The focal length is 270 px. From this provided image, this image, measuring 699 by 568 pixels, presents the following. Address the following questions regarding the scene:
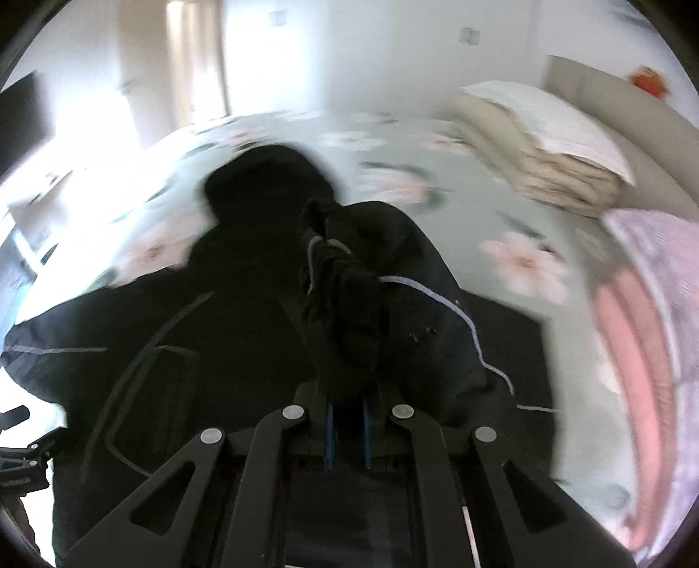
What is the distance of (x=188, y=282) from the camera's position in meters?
0.399

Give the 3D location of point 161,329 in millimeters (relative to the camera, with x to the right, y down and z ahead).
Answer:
(-284, 50, 346)

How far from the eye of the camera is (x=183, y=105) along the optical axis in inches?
81.35

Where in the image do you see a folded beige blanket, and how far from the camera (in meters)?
(551,175), 0.567 meters

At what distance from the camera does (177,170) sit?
0.714 meters

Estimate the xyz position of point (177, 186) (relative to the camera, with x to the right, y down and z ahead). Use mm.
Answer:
(-501, -327, 642)

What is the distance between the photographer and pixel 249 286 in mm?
394

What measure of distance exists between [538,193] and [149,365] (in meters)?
1.003

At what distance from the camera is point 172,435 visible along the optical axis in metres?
0.259

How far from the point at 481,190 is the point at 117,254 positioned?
989 mm

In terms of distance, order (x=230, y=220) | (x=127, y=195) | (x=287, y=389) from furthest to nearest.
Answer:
(x=127, y=195)
(x=230, y=220)
(x=287, y=389)

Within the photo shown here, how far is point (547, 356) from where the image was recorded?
371 mm

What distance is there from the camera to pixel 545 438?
0.902ft

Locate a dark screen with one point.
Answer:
[20,118]

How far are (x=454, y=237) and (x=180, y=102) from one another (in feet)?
10.807

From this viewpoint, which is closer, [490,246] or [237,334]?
[237,334]

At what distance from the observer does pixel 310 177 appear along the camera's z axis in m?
0.453

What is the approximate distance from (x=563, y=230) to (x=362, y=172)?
0.638 m

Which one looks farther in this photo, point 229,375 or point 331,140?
point 331,140
